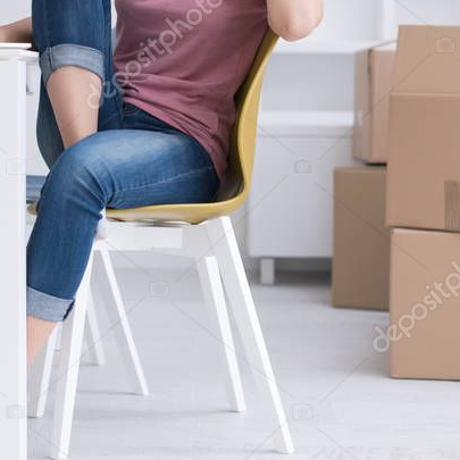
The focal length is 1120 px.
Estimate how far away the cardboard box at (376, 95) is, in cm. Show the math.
Edge pixels: (376, 45), (367, 164)
Actual size ≈ 34.6 cm
Apparent size = sqrt((376 - 367)^2 + (164 - 45)^2) = 119 px
Distance from the camera = focal length * actual size / apparent size = 1120 * 34.6 / 119 = 325.6 cm
